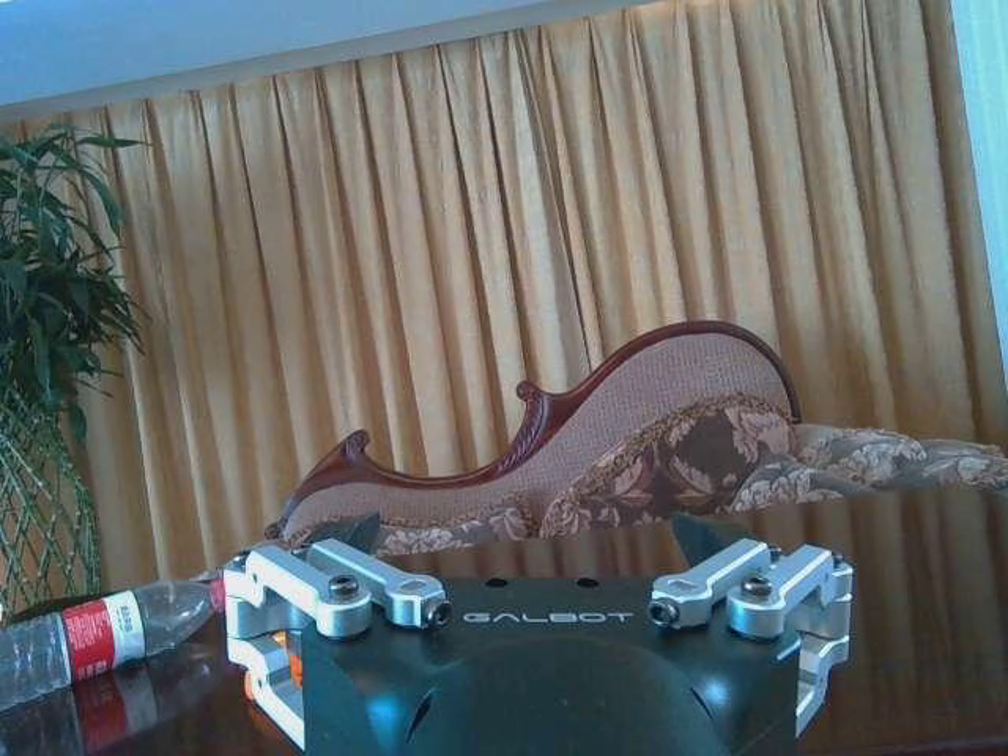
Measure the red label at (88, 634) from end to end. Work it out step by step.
Actual size: about 5.9 cm
Edges: (84, 606), (95, 674)
Apparent size = sqrt((95 - 84)^2 + (674 - 606)^2) = 69 px
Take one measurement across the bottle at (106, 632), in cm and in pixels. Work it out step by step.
Actual size: about 6.1 cm
Edges: (95, 602), (118, 665)
Apparent size = sqrt((118 - 95)^2 + (665 - 602)^2) = 67 px
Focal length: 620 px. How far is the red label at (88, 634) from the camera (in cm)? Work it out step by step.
Depth = focal length * actual size / apparent size = 620 * 5.9 / 69 = 53.0 cm
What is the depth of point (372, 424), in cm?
247.8
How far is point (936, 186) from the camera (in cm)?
233.0
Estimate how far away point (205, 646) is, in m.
0.56
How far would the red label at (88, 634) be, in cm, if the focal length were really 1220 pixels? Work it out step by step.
Depth = focal length * actual size / apparent size = 1220 * 5.9 / 69 = 104.3 cm
